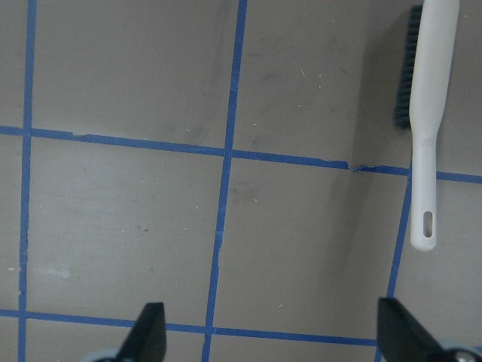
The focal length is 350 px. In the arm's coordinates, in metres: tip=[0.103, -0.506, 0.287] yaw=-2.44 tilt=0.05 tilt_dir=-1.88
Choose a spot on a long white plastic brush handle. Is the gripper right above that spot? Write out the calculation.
Long white plastic brush handle: pixel (435, 41)
Spot straight below the gripper: (243, 210)
Offset right in the image ≈ 0.204 m
Offset up in the image ≈ 0.187 m
Image right, in the arm's axes = (cos(yaw), sin(yaw)) = (cos(-2.44), sin(-2.44)) = (-0.764, -0.645)
Image up, in the arm's axes = (-sin(yaw), cos(yaw)) = (0.645, -0.764)
Move = offset right * image right + offset up * image up = 0.204 * (-0.764, -0.645) + 0.187 * (0.645, -0.764) = (-0.035, -0.274) m
Target = tip + move = (0.103, -0.506) + (-0.035, -0.274) = (0.068, -0.780) m
Length of the move = sqrt((-0.035)^2 + (-0.274)^2) = 0.276 m
Lined up (within 0.02 m)? 0.276 >= 0.02, so no
